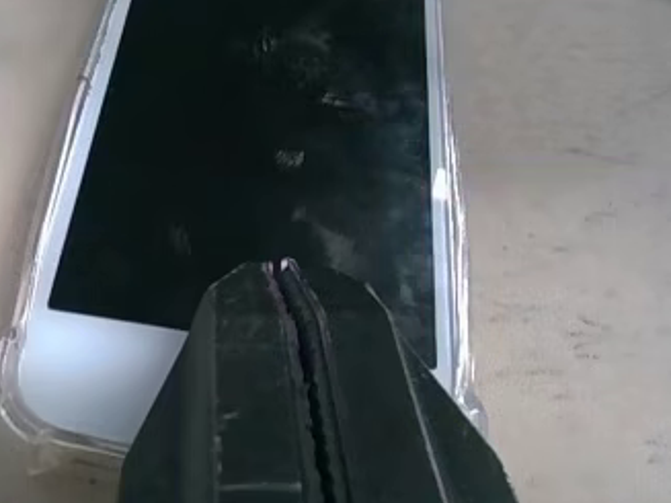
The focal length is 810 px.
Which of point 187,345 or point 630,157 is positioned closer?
point 187,345

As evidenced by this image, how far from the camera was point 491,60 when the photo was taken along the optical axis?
0.156 metres

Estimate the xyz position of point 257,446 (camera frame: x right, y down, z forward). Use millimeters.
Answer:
(-6, 15, 62)

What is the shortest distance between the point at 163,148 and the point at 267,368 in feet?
0.189

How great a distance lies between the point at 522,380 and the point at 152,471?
0.062 m

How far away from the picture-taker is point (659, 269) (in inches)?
5.17

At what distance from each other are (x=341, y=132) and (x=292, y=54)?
20 mm

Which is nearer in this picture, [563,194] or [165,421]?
[165,421]

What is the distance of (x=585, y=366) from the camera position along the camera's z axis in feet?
0.382

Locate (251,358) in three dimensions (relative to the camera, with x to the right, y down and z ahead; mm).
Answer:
(-8, 10, 73)

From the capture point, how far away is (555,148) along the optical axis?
0.473 ft

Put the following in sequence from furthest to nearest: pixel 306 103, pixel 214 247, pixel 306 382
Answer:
pixel 306 103 → pixel 214 247 → pixel 306 382

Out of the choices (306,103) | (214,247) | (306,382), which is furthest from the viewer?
(306,103)

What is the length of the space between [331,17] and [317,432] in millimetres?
100

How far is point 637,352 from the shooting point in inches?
4.72

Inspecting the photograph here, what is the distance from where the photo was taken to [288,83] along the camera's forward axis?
13.3cm

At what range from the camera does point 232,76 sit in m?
0.132

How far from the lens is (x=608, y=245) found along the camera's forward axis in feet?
0.433

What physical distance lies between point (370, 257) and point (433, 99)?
3.6 cm

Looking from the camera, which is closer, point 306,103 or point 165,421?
point 165,421

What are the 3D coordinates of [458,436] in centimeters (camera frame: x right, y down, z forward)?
(1.0, 1.5, 6.7)

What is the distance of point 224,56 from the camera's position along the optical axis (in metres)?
0.135

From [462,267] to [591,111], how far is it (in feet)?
0.170
